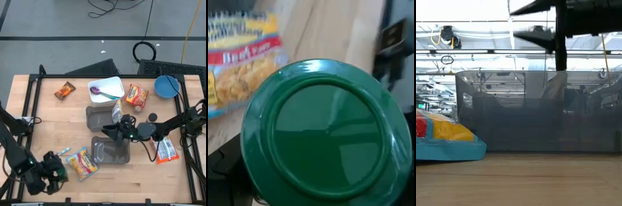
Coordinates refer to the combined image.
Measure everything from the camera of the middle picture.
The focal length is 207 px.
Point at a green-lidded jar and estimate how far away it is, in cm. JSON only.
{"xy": [325, 129], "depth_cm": 5.9}
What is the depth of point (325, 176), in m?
0.06
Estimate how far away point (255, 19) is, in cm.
21.4
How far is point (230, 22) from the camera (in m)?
0.20
